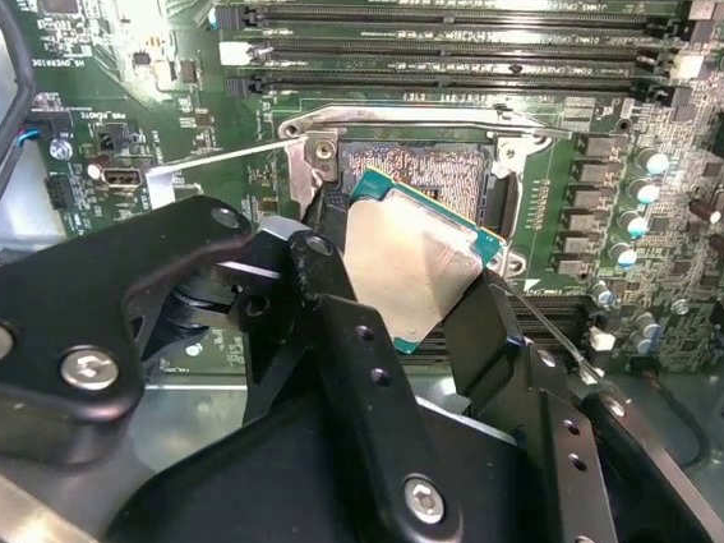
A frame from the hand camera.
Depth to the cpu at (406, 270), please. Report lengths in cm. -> 14.4 cm
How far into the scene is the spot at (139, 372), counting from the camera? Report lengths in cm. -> 6.4 cm
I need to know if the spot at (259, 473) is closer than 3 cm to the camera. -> No
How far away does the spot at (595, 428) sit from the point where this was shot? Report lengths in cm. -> 10.6 cm
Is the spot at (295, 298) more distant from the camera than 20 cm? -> No
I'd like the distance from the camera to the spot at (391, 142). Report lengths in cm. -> 19.0 cm
